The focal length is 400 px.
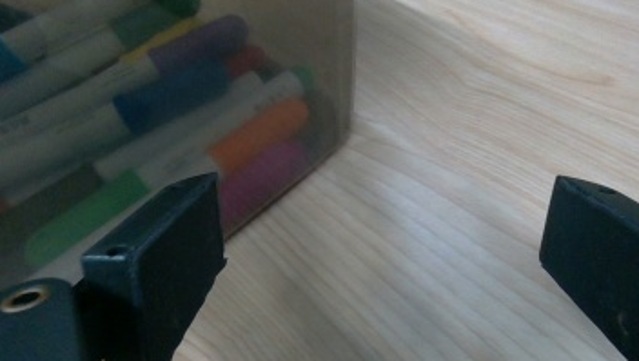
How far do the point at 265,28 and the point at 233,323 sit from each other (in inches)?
3.93

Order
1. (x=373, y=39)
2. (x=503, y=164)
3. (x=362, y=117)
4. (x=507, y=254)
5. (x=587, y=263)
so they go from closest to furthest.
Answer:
(x=587, y=263) < (x=507, y=254) < (x=503, y=164) < (x=362, y=117) < (x=373, y=39)

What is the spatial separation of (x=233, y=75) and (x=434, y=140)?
0.313ft

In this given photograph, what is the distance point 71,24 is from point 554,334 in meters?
0.159

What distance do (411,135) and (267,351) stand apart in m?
0.108

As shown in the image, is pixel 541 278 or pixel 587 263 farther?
pixel 541 278

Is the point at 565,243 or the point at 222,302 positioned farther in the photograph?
the point at 222,302

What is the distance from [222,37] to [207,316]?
0.311ft

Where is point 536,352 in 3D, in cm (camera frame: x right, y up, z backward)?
(6.8, -5.4, -12.0)

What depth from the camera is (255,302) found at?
0.144m

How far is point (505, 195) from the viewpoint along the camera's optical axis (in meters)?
0.154

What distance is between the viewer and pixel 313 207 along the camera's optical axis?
6.45 inches

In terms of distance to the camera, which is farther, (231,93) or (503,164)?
(503,164)

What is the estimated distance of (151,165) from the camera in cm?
10.3

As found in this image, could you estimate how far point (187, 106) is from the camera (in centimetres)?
12.0

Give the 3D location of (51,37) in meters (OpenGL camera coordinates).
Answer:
(-0.059, 0.032, -0.089)

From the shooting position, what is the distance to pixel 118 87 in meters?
0.104

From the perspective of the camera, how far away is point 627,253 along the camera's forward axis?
6.8cm

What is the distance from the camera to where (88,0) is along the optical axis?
0.090 m

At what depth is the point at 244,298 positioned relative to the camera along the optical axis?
14.5 cm

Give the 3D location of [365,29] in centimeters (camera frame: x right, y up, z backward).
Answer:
(2.8, 8.9, -23.1)

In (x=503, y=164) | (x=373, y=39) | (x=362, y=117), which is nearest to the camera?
(x=503, y=164)

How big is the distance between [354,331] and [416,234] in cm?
4.3
